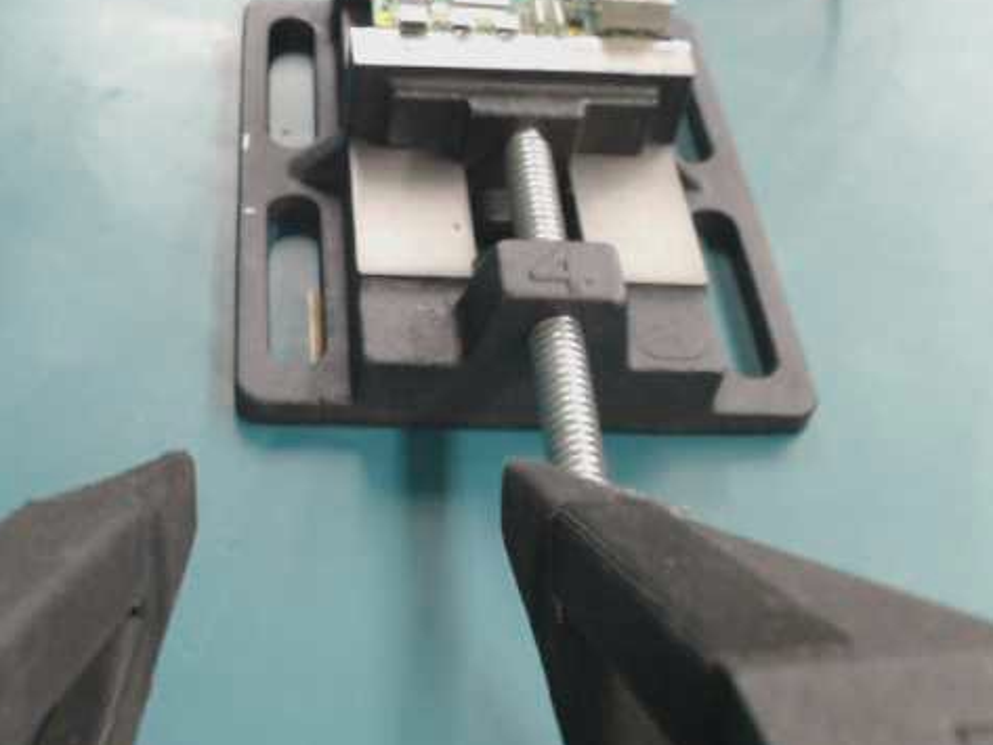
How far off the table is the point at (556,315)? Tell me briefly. It's 46 millimeters up.
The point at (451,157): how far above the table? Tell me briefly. Its height is 28 millimeters.
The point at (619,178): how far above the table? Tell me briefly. Its height is 29 millimeters.
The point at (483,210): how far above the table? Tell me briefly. Its height is 16 millimeters.
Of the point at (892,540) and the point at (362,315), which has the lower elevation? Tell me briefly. It's the point at (892,540).
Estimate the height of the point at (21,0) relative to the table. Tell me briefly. It's 0 millimeters up.
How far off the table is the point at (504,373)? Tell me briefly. Its height is 23 millimeters.
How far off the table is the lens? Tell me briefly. The camera is at 285 millimeters.
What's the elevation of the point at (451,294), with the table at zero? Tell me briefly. Its height is 26 millimeters.
